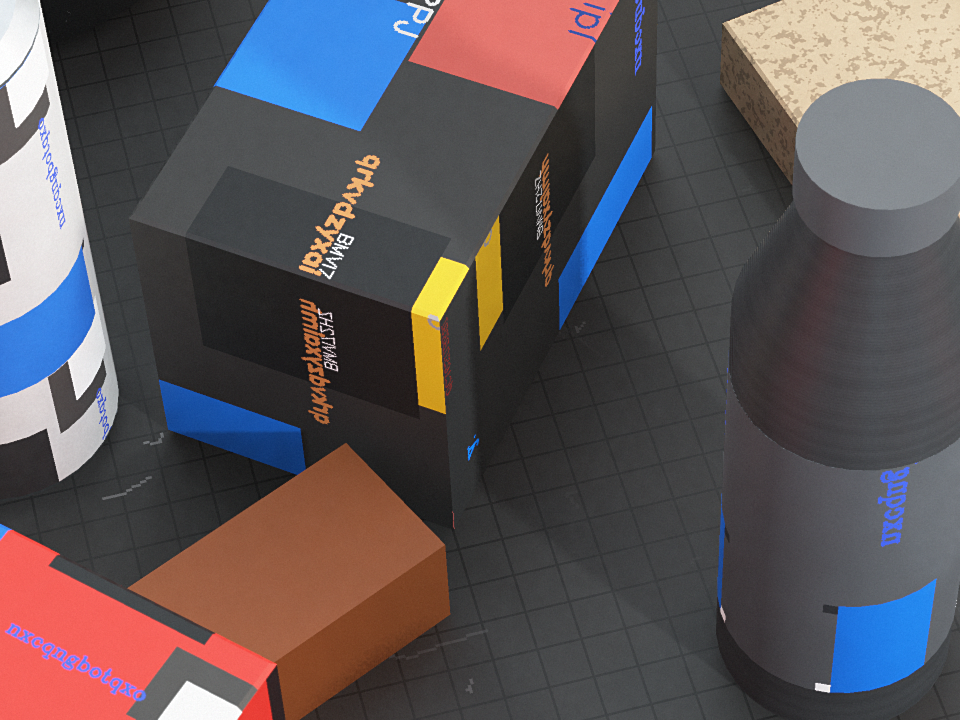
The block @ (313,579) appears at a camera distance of 67.2 cm.
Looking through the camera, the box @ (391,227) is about 66.4 cm away.
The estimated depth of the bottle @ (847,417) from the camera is 59.0 cm.
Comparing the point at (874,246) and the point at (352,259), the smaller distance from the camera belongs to the point at (874,246).
